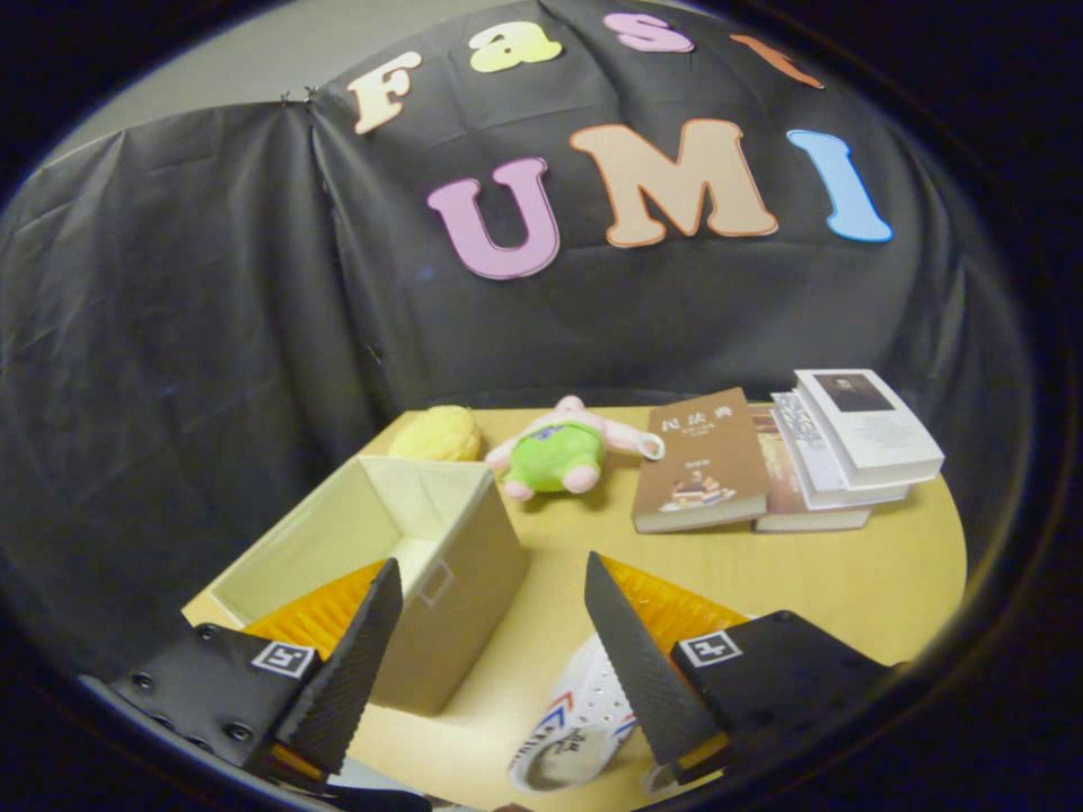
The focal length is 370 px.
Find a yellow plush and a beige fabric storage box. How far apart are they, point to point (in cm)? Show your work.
Yellow plush: at (438, 433), depth ~ 60.9 cm
Beige fabric storage box: at (452, 588), depth ~ 27.2 cm
Offset in the image plane ~ 14.5 cm
Depth offset = 60.9 - 27.2 = 33.7 cm
Distance = sqrt(offset in the image plane**2 + depth offset**2) = sqrt(14.5**2 + 33.7**2) = 36.7 cm
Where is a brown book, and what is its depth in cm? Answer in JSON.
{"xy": [701, 462], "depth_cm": 42.1}
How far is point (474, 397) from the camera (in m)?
1.037
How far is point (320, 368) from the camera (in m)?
0.950
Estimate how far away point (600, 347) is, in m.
0.809
